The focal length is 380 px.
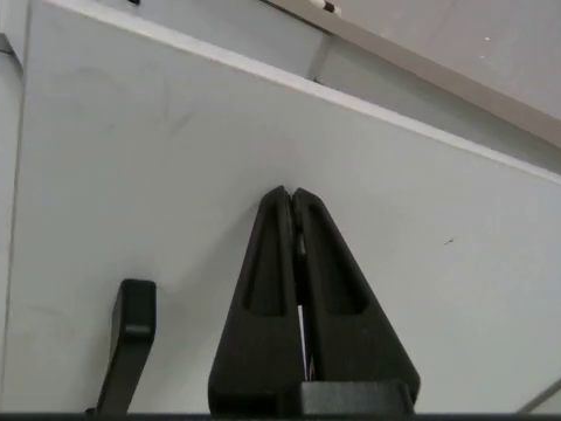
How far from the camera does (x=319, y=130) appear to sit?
11.8 cm

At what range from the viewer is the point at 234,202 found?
0.407ft

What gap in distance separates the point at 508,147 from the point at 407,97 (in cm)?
12.1

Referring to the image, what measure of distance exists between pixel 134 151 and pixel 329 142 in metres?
0.059

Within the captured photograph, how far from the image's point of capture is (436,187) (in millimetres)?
143

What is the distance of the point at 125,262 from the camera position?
125mm

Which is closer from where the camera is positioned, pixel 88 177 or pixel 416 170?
pixel 88 177

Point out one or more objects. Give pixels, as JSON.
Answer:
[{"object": "door", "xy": [477, 269]}]

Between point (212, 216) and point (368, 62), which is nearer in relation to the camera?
point (212, 216)

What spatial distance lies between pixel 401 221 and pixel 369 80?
36.5cm

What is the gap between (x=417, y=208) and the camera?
146 millimetres

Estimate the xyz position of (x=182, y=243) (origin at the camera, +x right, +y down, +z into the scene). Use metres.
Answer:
(-0.033, 0.011, 0.127)

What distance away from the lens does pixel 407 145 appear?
0.428 ft

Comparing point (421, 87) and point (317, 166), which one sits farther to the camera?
point (421, 87)

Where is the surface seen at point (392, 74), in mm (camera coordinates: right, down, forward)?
(128, -156, 440)

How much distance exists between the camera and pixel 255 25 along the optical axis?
23.81 inches

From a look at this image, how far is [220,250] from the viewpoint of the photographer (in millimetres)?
132
